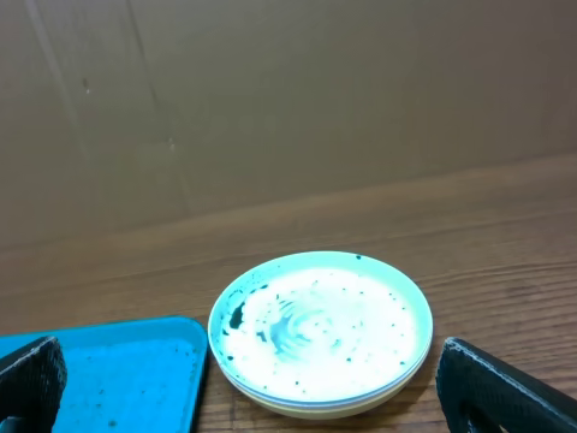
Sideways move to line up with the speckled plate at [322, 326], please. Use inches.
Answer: right: 2.5 in
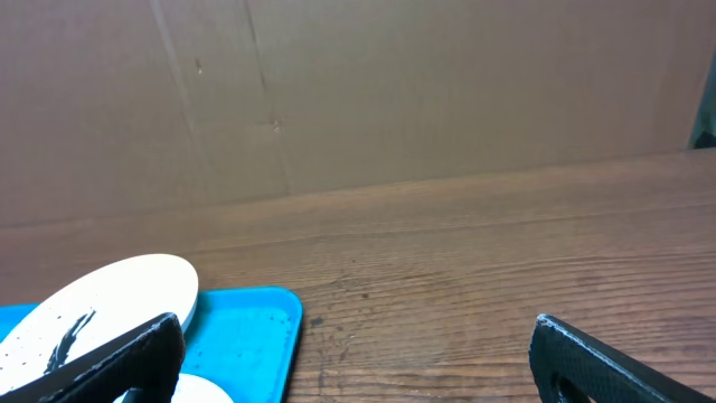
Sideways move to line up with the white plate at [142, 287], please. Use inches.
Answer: left: 9.7 in
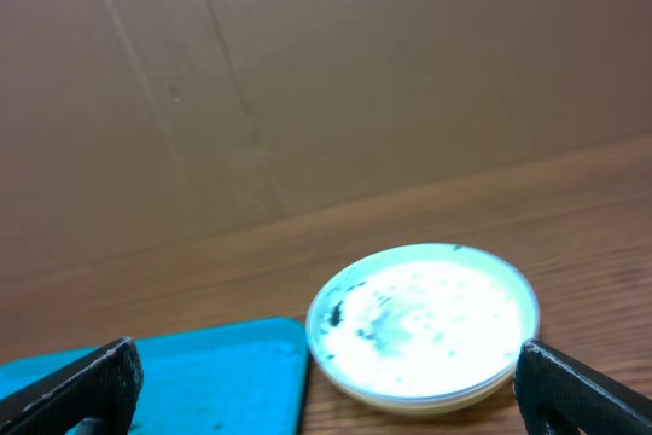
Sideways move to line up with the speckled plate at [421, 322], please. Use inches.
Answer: right: 3.2 in
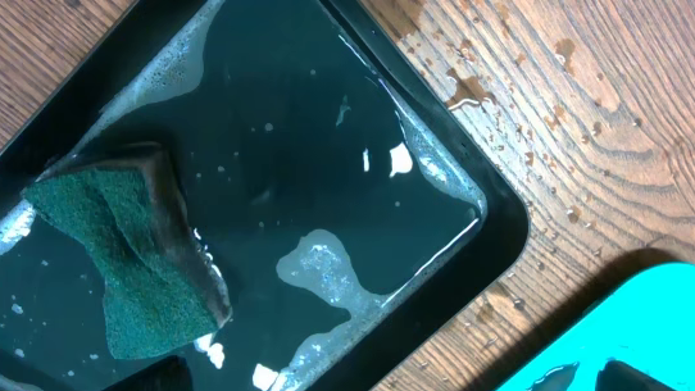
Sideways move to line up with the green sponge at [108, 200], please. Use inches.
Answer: left: 4.7 in
